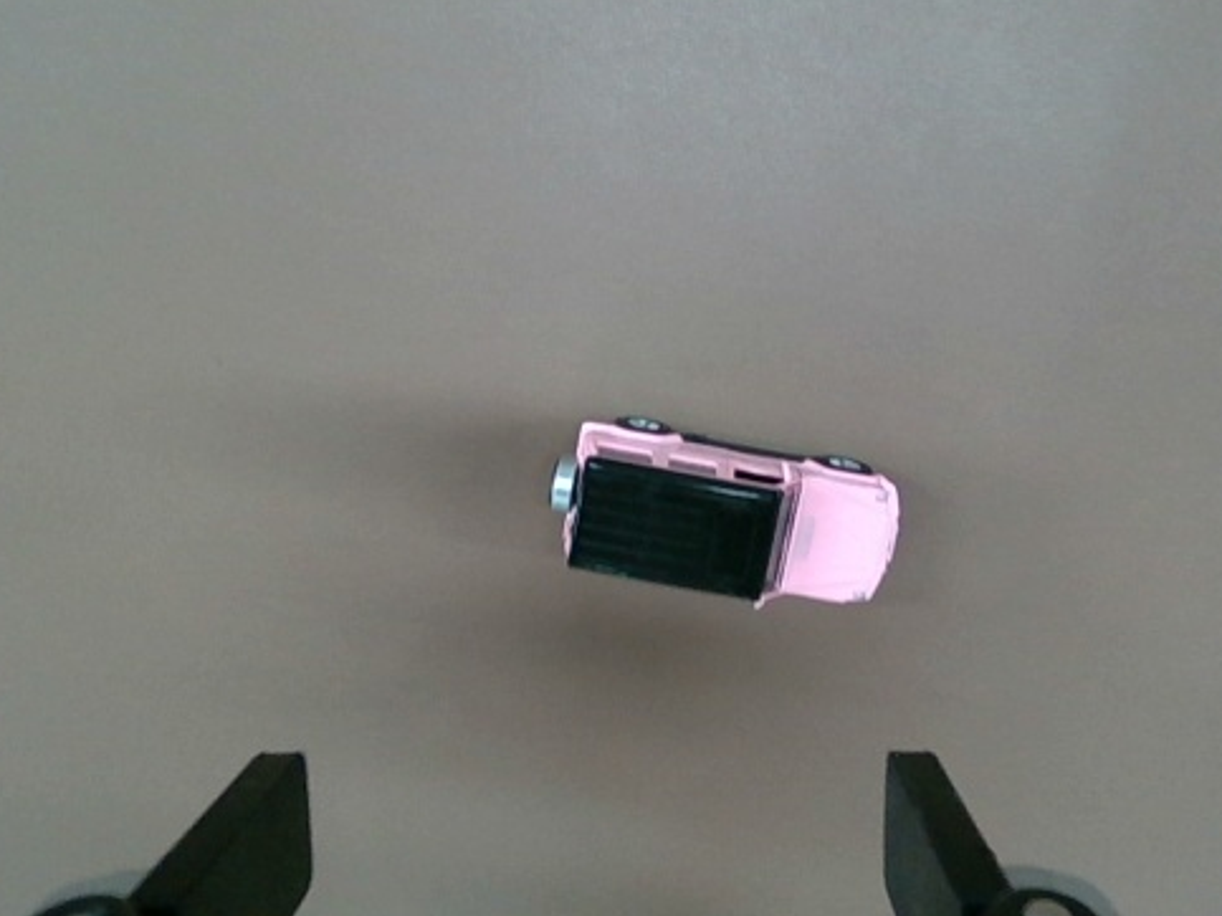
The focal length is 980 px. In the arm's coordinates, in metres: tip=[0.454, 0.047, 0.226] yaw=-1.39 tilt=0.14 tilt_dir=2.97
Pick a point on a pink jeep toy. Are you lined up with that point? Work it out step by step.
Pink jeep toy: at (666, 507)
Where the gripper would land: (655, 468)
Offset right in the image ≈ 0.004 m
Offset up in the image ≈ -0.013 m
Image right, in the arm's axes = (cos(yaw), sin(yaw)) = (cos(-1.39), sin(-1.39)) = (0.180, -0.984)
Image up, in the arm's axes = (-sin(yaw), cos(yaw)) = (0.984, 0.180)
Move = offset right × image right + offset up × image up = 0.004 × (0.180, -0.984) + (-0.013) × (0.984, 0.180) = (-0.012, -0.006) m
New position = tip + move = (0.454, 0.047) + (-0.012, -0.006) = (0.442, 0.041) m
Length of the move = √((-0.012)² + (-0.006)²) = 0.013 m
Lined up (within 0.02 m)? 0.013 < 0.02, so yes
